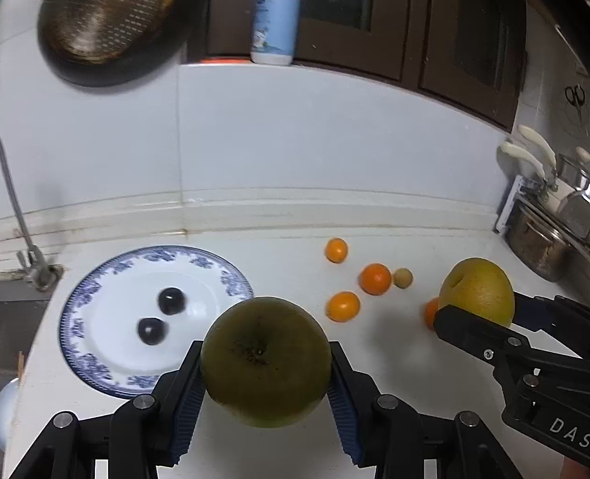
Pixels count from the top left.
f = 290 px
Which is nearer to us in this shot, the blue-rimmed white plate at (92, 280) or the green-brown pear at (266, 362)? green-brown pear
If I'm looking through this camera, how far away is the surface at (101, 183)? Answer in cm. 34.4
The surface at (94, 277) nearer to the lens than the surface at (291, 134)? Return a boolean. true
